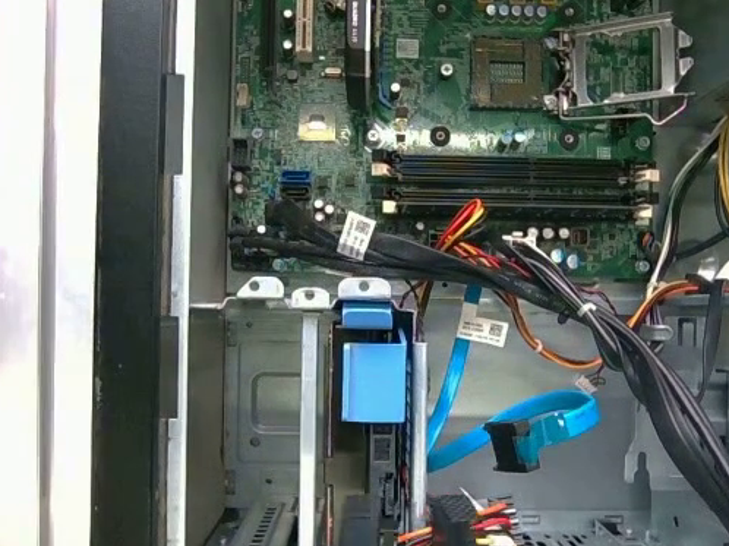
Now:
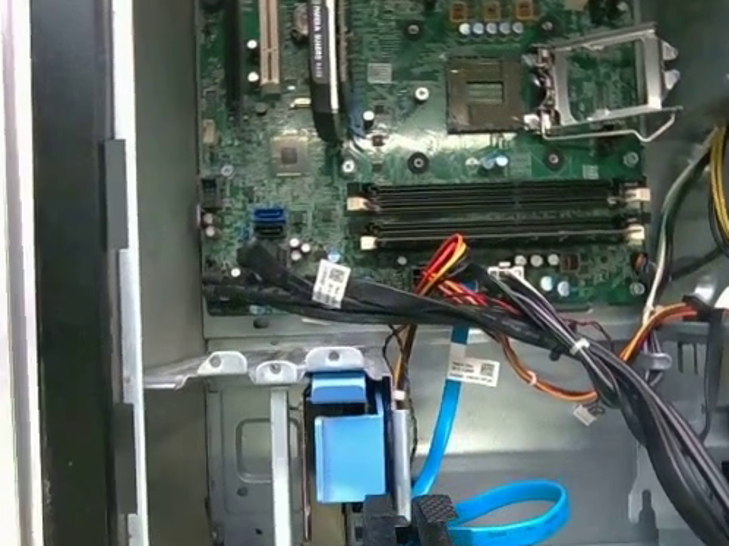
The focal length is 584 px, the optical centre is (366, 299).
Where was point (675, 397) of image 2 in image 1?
[674, 366]
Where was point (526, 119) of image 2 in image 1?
[544, 99]
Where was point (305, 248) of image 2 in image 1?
[328, 209]
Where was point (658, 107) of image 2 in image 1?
[671, 92]
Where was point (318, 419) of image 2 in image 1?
[346, 344]
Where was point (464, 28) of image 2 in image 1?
[491, 9]
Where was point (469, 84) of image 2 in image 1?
[492, 63]
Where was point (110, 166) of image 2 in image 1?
[170, 97]
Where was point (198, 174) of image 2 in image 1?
[229, 136]
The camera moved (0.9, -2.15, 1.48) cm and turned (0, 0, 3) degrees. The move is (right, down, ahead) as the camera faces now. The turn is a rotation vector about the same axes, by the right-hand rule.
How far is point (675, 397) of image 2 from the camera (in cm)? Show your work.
Same point in image 1: (674, 366)
Lens distortion: small
With the camera's turn undone = (674, 366) rotated by (0, 0, -3) degrees = (677, 350)
Shift in y = 350 − 397 = -47 px
Pixels from centre = 350 − 299 = 51 px
Depth = (focal length × move down − pixels from centre × move ahead) / shift = (584 × (-2.15) − 51 × 1.48) / (-47) = (-1255.6 − 75.48) / (-47) = -1331.08 / (-47) = 28.3 cm
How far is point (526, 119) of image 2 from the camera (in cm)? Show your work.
Same point in image 1: (544, 99)
Lens distortion: small
With the camera's turn undone = (544, 99) rotated by (0, 0, -3) degrees = (533, 90)
Shift in y = 90 − 119 = -29 px
Pixels from centre = 90 − 299 = -209 px
Depth = (focal length × move down − pixels from centre × move ahead) / shift = (584 × (-2.15) − (-209) × 1.48) / (-29) = (-1255.6 − (-309.32)) / (-29) = -946.28 / (-29) = 32.6 cm
